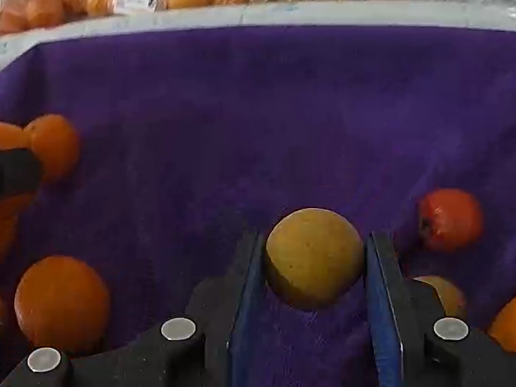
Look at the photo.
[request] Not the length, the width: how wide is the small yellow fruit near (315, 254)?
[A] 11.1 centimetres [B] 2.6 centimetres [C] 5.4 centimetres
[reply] [B]
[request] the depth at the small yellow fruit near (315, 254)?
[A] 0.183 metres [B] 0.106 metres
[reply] [B]
